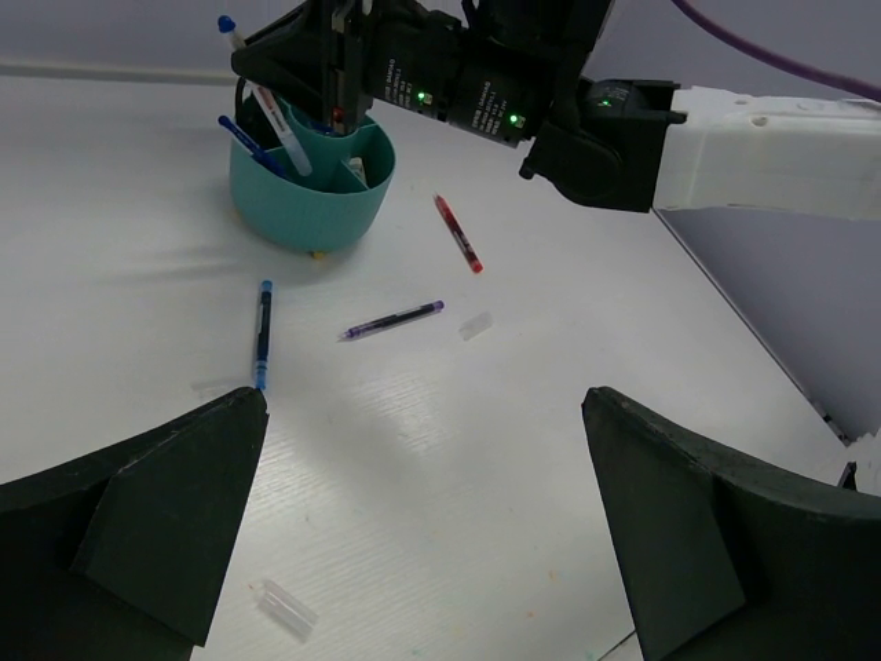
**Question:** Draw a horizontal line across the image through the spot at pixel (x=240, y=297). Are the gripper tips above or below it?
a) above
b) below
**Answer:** b) below

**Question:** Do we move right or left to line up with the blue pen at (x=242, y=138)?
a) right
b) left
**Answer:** b) left

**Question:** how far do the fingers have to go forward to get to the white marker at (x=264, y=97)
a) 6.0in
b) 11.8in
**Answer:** b) 11.8in

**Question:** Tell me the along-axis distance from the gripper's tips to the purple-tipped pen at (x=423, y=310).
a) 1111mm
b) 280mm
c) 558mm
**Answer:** b) 280mm

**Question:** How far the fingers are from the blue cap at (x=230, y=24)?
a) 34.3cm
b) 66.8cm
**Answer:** a) 34.3cm

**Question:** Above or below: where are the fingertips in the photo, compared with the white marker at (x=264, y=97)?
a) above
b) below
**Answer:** b) below

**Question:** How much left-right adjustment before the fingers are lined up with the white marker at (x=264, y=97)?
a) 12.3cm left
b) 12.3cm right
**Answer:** a) 12.3cm left

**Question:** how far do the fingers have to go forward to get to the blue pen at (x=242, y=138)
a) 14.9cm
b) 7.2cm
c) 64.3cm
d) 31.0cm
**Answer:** d) 31.0cm

